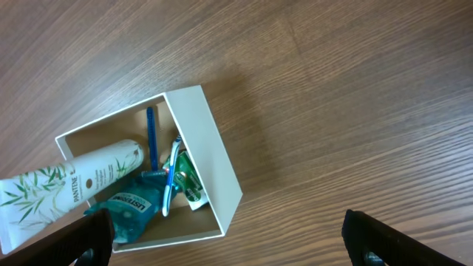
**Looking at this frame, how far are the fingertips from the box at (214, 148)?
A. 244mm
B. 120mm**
A. 244mm

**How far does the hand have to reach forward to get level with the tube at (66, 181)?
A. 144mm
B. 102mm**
A. 144mm

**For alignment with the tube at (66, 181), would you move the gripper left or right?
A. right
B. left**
B. left

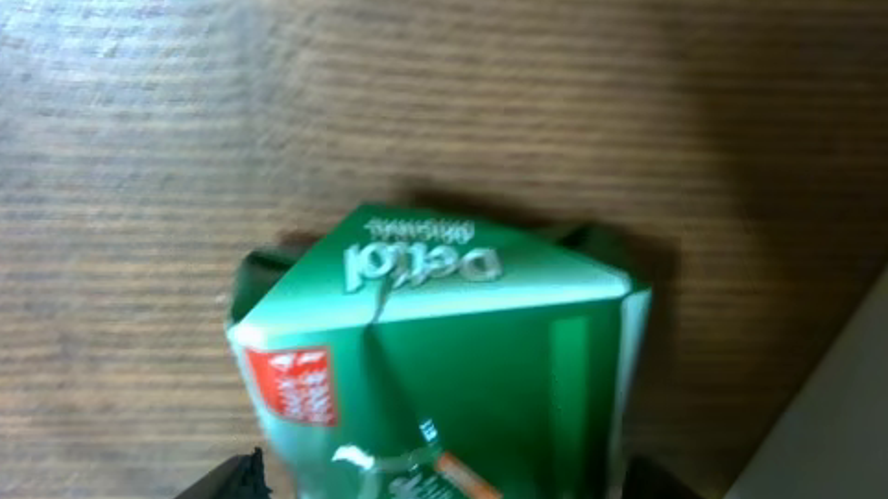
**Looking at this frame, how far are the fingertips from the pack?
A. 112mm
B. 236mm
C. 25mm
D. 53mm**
C. 25mm

